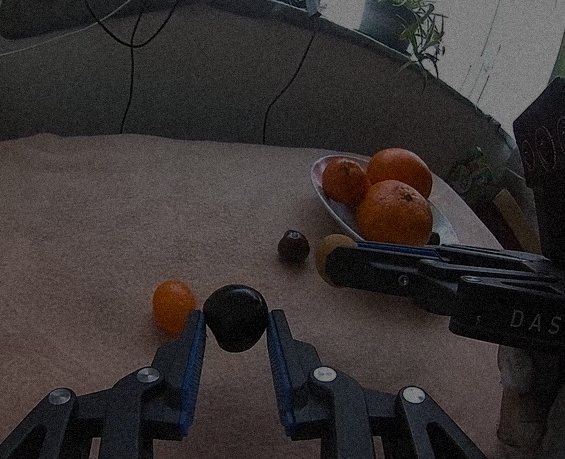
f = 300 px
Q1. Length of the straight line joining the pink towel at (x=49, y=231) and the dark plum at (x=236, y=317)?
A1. The dark plum at (x=236, y=317) lies at a distance from the pink towel at (x=49, y=231) of about 6 inches.

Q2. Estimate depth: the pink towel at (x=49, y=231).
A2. The pink towel at (x=49, y=231) has a depth from the camera of 6 inches.

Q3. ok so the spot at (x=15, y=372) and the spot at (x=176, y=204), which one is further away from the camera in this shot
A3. Of the spot at (x=15, y=372) and the spot at (x=176, y=204), the camera is farther from the spot at (x=176, y=204).

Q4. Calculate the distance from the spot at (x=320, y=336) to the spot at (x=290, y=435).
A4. The spot at (x=320, y=336) and the spot at (x=290, y=435) are 4 inches apart.

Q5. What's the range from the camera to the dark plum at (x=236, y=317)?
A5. From the lens, the dark plum at (x=236, y=317) is about 4 inches away.

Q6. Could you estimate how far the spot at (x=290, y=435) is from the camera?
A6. The distance between the lens and the spot at (x=290, y=435) is 3 inches.

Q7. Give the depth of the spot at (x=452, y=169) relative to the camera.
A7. The camera sees the spot at (x=452, y=169) at a depth of 33 inches.

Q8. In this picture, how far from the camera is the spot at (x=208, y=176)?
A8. The spot at (x=208, y=176) sits 11 inches from the camera.

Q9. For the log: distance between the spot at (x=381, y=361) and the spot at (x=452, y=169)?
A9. The real-world distance between the spot at (x=381, y=361) and the spot at (x=452, y=169) is approximately 35 inches.

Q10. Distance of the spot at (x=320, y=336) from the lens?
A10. The picture puts the spot at (x=320, y=336) at a depth of 7 inches.

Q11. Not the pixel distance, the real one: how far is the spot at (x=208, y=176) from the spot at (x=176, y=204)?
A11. From the spot at (x=208, y=176) to the spot at (x=176, y=204) it is 2 inches.

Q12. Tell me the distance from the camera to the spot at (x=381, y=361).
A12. The distance from the camera to the spot at (x=381, y=361) is 7 inches.

